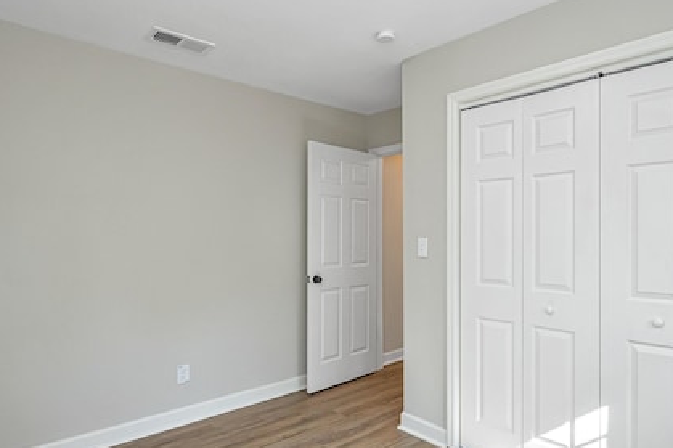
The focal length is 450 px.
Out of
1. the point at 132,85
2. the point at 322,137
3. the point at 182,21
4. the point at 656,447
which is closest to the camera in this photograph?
the point at 656,447

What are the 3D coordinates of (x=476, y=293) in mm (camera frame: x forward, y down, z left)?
(2557, 412, -835)

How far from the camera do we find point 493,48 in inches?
101

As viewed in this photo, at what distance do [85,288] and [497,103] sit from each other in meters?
2.71

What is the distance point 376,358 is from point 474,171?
2392mm

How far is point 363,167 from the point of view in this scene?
4.29 metres

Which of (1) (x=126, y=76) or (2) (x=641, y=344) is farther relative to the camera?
(1) (x=126, y=76)

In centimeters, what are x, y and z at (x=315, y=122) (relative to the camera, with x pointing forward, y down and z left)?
(412, -88, 16)

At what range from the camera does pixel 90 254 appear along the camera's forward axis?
297 centimetres

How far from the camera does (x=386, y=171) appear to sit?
4960 millimetres

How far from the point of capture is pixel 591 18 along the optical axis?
2150mm

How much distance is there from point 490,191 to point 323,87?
1.78 meters

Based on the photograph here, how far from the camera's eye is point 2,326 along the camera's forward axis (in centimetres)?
265

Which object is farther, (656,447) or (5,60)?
(5,60)

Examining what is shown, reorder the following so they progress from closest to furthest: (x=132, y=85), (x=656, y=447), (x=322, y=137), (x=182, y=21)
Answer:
1. (x=656, y=447)
2. (x=182, y=21)
3. (x=132, y=85)
4. (x=322, y=137)

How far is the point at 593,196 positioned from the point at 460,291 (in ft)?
3.07

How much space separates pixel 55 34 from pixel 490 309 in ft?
9.84

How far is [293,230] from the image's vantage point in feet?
12.9

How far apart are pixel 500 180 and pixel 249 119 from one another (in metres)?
2.10

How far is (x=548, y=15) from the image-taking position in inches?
91.4

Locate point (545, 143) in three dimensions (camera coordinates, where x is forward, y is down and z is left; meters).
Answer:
(2.28, -0.41, -1.09)

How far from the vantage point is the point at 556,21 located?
7.50ft

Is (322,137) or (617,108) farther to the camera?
(322,137)
